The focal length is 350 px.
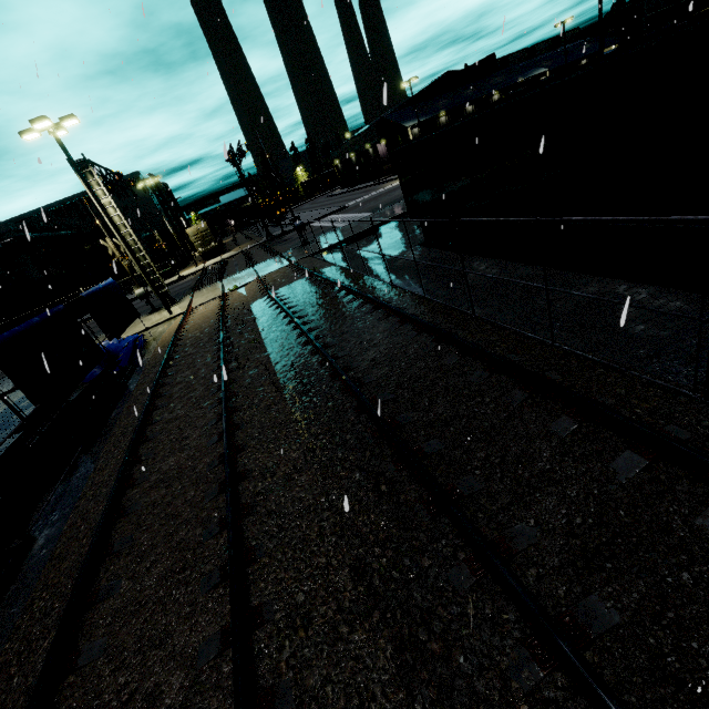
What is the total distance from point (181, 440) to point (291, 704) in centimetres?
551

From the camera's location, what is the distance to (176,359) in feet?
40.5

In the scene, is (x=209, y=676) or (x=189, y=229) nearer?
(x=209, y=676)

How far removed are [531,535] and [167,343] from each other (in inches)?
587

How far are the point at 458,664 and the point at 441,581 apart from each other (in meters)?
0.61

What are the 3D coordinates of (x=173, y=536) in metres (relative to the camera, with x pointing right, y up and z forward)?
(-2.56, -2.58, 5.02)

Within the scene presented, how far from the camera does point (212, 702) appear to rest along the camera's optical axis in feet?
10.2

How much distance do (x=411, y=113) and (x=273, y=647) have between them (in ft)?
200

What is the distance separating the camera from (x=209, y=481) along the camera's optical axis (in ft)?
19.0

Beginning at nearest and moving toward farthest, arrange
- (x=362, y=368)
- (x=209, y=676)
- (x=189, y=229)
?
1. (x=209, y=676)
2. (x=362, y=368)
3. (x=189, y=229)

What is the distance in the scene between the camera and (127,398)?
11.2 metres

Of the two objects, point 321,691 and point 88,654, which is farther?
point 88,654

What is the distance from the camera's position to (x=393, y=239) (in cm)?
1869

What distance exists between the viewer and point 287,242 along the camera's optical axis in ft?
109

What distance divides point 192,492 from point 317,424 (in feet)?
7.41

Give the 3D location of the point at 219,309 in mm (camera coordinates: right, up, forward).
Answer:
(-6431, 2144, 16938)

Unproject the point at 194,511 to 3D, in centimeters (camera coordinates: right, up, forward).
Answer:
(-240, -235, 532)

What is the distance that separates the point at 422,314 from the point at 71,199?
74.4 m

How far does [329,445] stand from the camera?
5.59 m

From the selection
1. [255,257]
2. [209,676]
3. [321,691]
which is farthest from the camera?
[255,257]

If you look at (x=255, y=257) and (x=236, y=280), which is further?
(x=255, y=257)

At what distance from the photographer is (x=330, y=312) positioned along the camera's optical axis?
10836 mm

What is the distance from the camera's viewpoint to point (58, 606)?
466 cm
